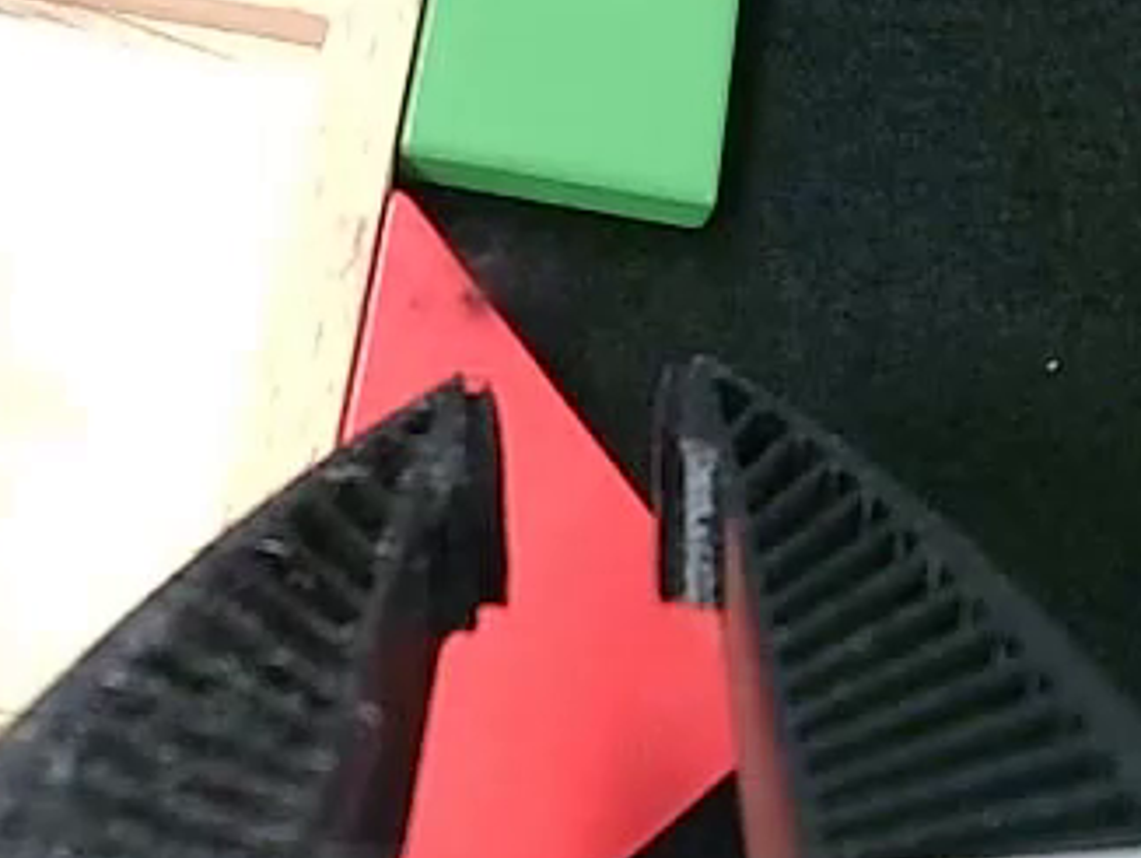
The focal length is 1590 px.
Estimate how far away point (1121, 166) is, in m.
0.19
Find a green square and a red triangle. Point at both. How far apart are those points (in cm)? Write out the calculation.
Green square: pixel (572, 71), depth ≈ 17.7 cm
Red triangle: pixel (582, 730), depth ≈ 15.7 cm
Gap across the image ≈ 6.7 cm
Depth gap = 17.7 − 15.7 = 2.0 cm
Distance = √(gap across the image² + depth gap²) = √(6.7² + 2.0²) = 7.0 cm
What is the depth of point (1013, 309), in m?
0.18
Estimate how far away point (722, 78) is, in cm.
18.0
